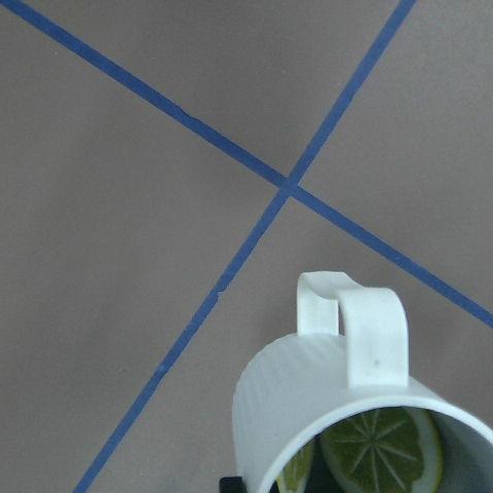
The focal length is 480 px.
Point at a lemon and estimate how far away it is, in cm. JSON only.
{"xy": [384, 449], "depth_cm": 17.6}
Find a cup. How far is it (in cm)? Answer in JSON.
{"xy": [320, 375], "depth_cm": 14.9}
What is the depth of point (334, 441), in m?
0.182
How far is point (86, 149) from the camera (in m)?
0.362
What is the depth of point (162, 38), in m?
0.346
